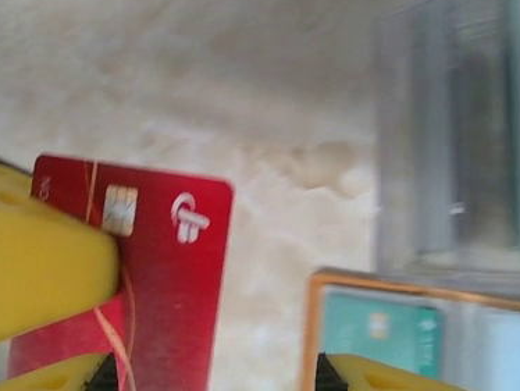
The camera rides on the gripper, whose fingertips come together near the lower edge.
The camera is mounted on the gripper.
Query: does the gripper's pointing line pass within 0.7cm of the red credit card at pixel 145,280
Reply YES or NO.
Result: NO
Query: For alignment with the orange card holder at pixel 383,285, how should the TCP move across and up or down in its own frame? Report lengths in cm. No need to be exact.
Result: 8 to the right / 8 down
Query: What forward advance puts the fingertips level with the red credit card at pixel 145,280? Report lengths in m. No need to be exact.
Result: 0.04
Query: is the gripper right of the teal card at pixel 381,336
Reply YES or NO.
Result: NO
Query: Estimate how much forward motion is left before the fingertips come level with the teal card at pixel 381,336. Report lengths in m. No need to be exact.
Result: 0.11
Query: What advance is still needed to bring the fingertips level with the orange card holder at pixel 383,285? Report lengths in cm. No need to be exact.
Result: 13
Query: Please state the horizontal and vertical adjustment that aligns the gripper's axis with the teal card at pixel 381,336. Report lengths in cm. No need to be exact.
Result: 7 to the right / 9 down
